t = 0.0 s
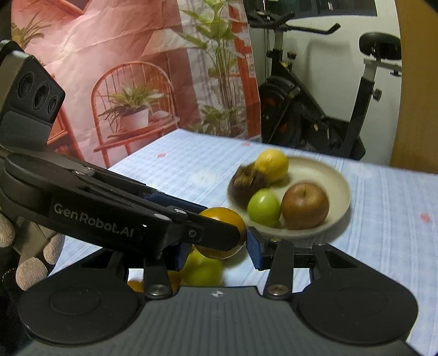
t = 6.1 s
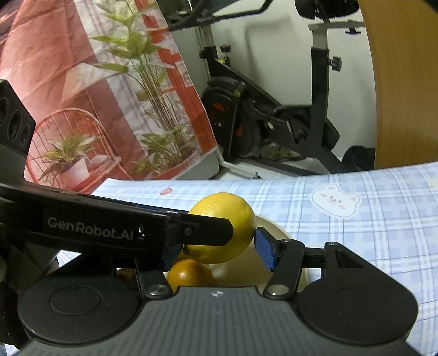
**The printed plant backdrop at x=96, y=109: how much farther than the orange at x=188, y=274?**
~561mm

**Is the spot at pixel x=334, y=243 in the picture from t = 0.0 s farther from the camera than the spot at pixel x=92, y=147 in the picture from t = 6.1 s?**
nope

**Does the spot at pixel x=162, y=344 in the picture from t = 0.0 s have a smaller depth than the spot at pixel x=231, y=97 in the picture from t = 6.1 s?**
yep

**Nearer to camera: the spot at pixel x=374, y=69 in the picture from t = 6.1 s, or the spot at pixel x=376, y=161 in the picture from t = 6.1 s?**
the spot at pixel x=374, y=69 in the picture from t = 6.1 s

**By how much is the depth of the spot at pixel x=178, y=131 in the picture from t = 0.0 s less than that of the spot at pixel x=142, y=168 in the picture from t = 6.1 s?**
242mm

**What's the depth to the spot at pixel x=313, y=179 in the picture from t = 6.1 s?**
~264mm

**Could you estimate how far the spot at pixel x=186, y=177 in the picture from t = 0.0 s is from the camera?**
~413mm

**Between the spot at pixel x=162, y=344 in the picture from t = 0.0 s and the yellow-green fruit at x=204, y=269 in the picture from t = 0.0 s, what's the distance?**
~159mm

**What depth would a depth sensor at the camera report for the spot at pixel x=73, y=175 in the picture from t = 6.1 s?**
~723mm

